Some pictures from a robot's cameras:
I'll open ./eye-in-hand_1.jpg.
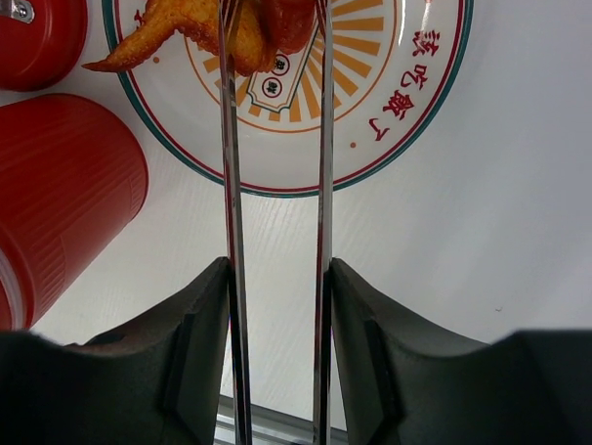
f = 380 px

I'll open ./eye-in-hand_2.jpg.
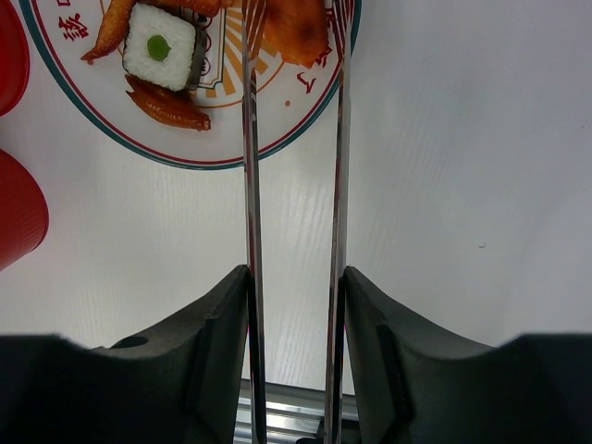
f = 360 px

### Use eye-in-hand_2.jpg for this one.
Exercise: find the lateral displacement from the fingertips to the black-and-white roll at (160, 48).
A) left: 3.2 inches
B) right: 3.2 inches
A)

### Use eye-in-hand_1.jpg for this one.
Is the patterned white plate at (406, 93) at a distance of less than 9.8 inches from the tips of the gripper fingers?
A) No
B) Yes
B)

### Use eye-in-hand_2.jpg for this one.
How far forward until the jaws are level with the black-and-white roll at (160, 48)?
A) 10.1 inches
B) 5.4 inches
B)

